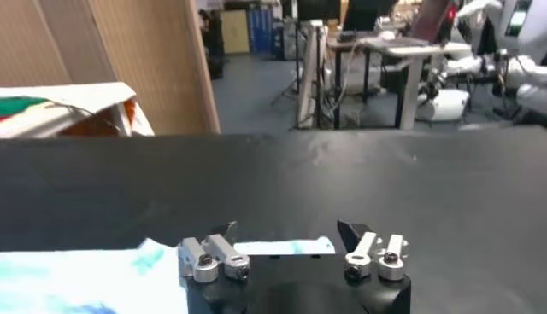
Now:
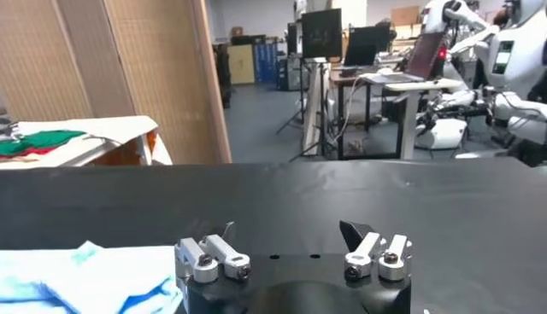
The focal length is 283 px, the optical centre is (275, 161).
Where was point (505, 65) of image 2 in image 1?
[520, 27]
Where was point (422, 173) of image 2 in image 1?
[432, 146]
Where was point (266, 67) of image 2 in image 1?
[261, 35]
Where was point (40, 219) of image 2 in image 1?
out of view
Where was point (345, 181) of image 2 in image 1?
[340, 155]
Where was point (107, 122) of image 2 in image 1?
[76, 89]
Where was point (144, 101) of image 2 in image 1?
[125, 69]
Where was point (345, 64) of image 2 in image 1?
[344, 29]
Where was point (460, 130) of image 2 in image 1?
[462, 102]
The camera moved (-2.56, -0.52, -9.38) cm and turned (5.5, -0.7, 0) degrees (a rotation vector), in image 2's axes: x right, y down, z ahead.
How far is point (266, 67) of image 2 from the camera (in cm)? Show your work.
Match in image 1: (261, 35)
Lens distortion: small
With the camera's turn undone = (261, 35) rotated by (-5.5, 0.7, 0) degrees = (265, 66)
Disparity in x = 265 - 266 = -1 px, too small to triangulate
Depth by eye ≈ 679.0 cm
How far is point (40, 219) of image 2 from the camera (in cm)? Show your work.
Match in image 1: out of view, so can't triangulate
Depth by eye ≈ 50.6 cm
